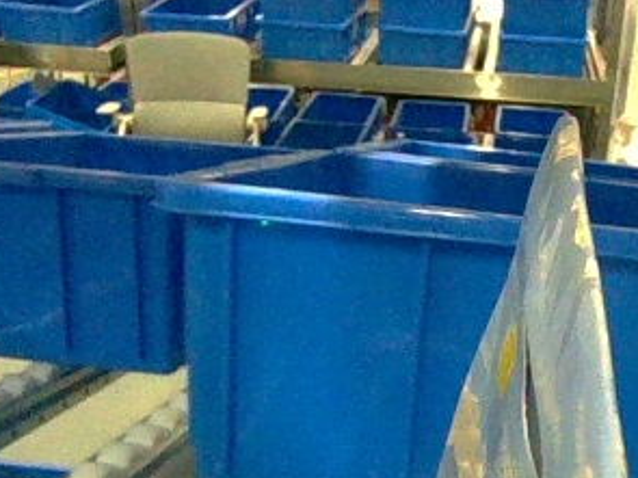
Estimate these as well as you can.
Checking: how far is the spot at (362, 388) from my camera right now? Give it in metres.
0.449
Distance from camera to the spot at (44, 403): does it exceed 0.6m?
yes
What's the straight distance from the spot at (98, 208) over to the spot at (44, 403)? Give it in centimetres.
16.5
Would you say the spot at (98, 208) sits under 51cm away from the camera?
no
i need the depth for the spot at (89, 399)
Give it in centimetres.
81.7
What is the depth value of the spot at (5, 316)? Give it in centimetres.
78.5
